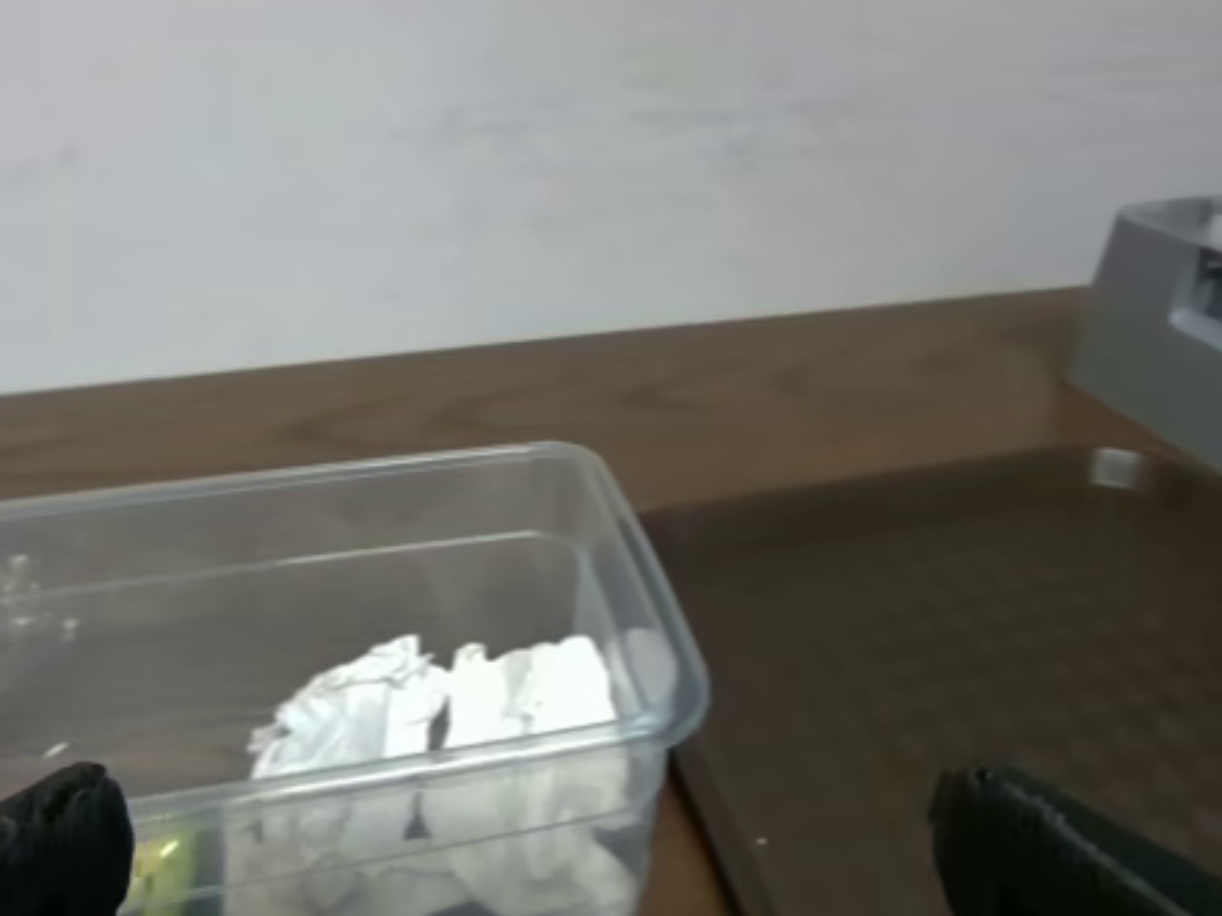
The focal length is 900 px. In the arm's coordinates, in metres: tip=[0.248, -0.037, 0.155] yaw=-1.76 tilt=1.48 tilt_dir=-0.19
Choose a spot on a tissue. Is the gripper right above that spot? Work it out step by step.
Tissue: at (514, 699)
Where the gripper would land: below the picture
Gap right in the picture: about -0.004 m
Gap up in the picture: about 0.145 m
Picture right, in the arm's axes = (cos(yaw), sin(yaw)) = (cos(-1.76), sin(-1.76)) = (-0.188, -0.982)
Picture up, in the arm's axes = (-sin(yaw), cos(yaw)) = (0.982, -0.188)
Move = gap right * picture right + gap up * picture up = -0.004 * (-0.188, -0.982) + 0.145 * (0.982, -0.188) = (0.143, -0.023) m
New position = tip + move = (0.248, -0.037) + (0.143, -0.023) = (0.391, -0.060) m
Distance to move = sqrt(0.143^2 + (-0.023)^2) = 0.145 m
Lined up (within 0.02 m)? 0.145 >= 0.02, so no
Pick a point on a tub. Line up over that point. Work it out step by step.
Tub: at (326, 591)
Where the gripper would land: below the picture
Gap right in the picture: about -0.070 m
Gap up in the picture: about 0.185 m
Picture right, in the arm's axes = (cos(yaw), sin(yaw)) = (cos(-1.76), sin(-1.76)) = (-0.188, -0.982)
Picture up, in the arm's axes = (-sin(yaw), cos(yaw)) = (0.982, -0.188)
Move = gap right * picture right + gap up * picture up = -0.070 * (-0.188, -0.982) + 0.185 * (0.982, -0.188) = (0.195, 0.034) m
New position = tip + move = (0.248, -0.037) + (0.195, 0.034) = (0.443, -0.003) m
Distance to move = sqrt(0.195^2 + 0.034^2) = 0.198 m
Already lined up (within 0.02 m)? 0.198 >= 0.02, so no
